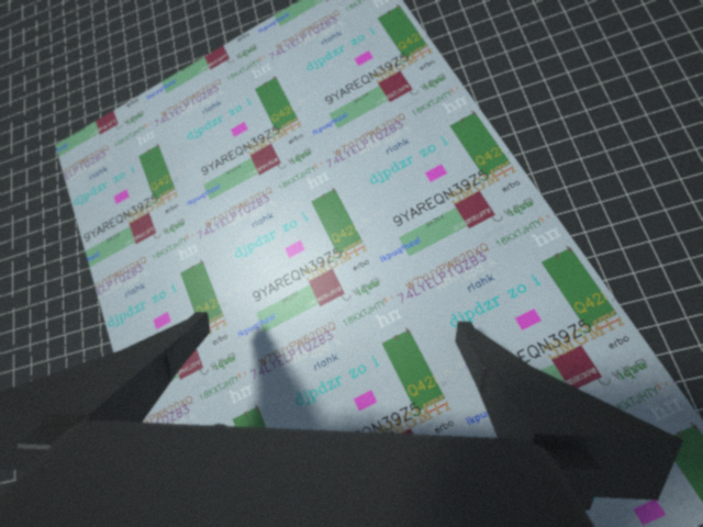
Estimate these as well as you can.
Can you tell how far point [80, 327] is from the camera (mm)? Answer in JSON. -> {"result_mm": 175}
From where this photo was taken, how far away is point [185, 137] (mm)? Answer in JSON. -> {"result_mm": 186}
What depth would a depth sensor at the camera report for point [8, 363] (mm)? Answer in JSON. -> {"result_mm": 178}
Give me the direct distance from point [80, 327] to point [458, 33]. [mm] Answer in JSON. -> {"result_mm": 241}
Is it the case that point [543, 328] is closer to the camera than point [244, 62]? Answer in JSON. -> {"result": true}
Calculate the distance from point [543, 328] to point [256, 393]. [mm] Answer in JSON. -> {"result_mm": 124}
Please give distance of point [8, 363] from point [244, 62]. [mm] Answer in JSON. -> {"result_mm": 202}
